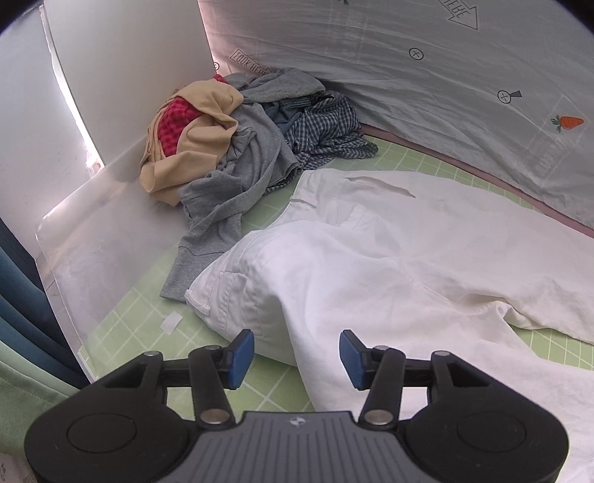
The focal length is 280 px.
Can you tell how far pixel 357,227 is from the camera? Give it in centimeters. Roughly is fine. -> About 34 cm.
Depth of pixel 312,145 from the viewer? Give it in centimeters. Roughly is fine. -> About 51 cm.
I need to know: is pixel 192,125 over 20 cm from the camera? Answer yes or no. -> Yes.
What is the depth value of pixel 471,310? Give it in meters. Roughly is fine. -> About 0.27 m.
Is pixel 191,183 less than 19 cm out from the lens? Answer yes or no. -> No.
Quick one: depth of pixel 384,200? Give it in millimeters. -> About 406 mm.
